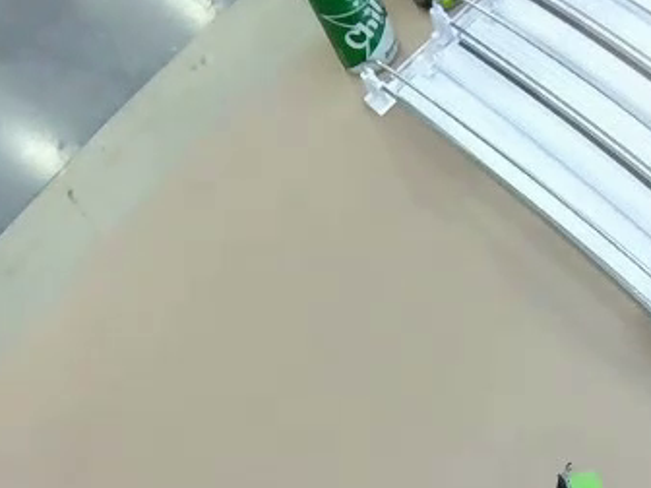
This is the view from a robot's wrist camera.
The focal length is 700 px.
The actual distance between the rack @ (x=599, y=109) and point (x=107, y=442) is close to 46cm.
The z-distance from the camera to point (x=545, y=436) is 43cm.
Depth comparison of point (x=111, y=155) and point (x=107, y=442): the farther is point (x=111, y=155).
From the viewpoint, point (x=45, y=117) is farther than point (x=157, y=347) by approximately 148cm.
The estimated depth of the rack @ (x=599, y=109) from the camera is 49cm.
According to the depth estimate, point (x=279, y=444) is 48cm from the camera.
